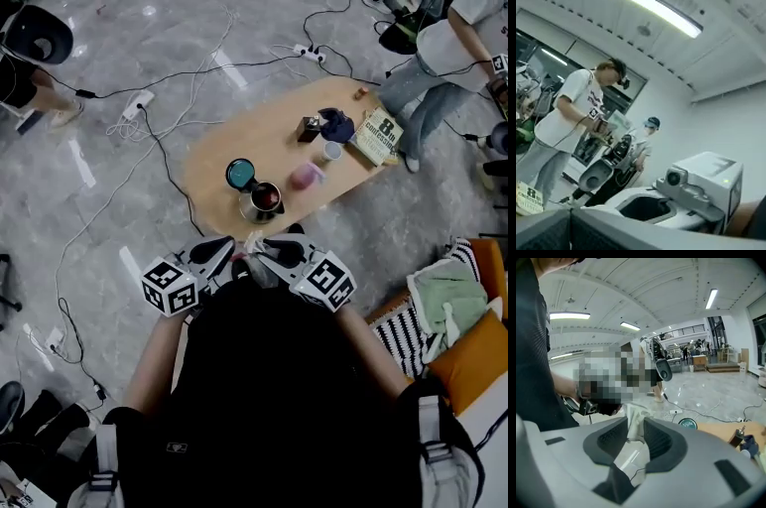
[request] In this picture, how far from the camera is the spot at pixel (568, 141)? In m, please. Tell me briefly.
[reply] Maybe 1.13 m.
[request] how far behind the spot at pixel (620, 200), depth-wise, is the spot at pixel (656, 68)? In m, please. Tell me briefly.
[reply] by 3.42 m
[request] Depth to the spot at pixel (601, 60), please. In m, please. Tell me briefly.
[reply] 3.47 m.
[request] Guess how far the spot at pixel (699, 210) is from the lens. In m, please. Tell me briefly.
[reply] Its depth is about 0.19 m.
